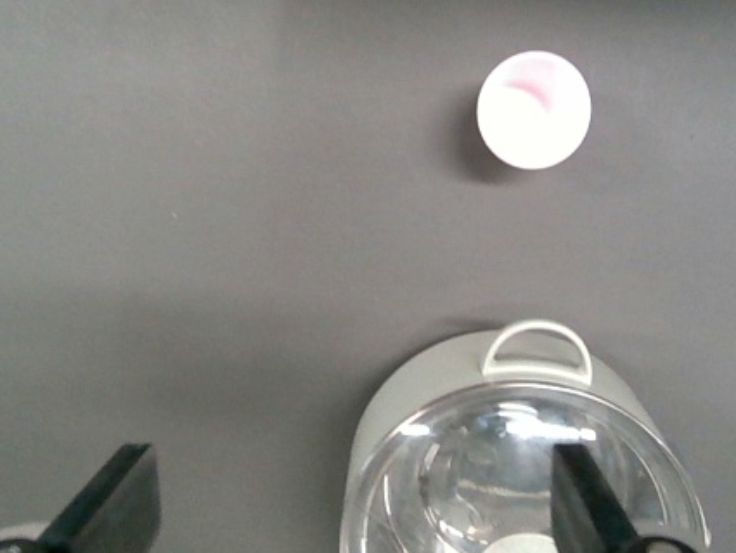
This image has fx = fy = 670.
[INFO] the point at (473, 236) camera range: 54.3 cm.
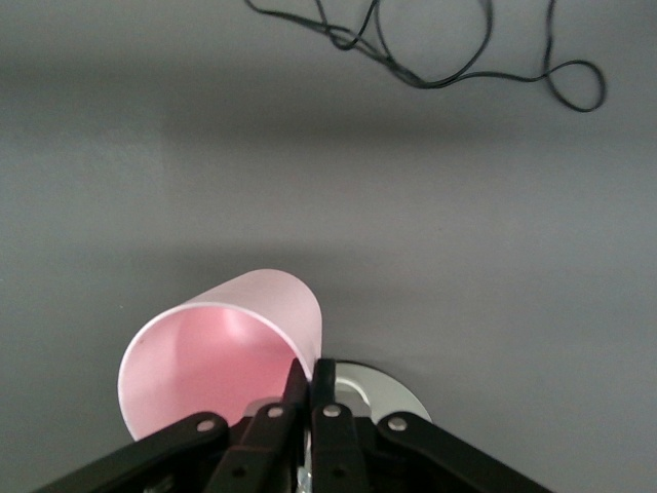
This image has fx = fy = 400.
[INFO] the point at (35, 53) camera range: 46.9 cm.
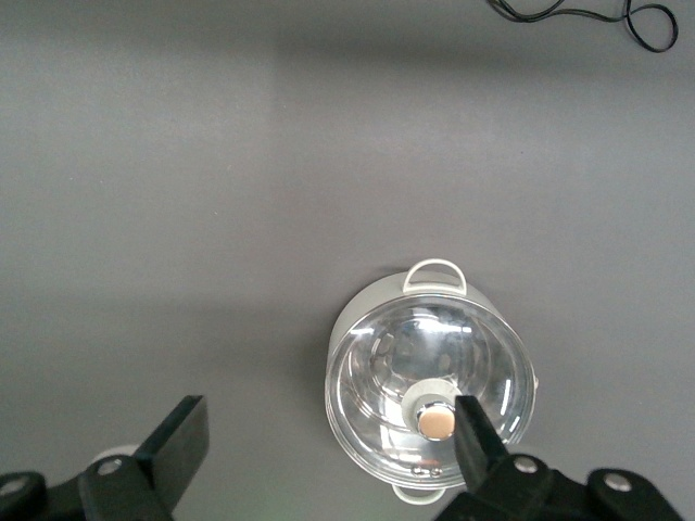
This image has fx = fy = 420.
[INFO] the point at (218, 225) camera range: 58.1 cm.
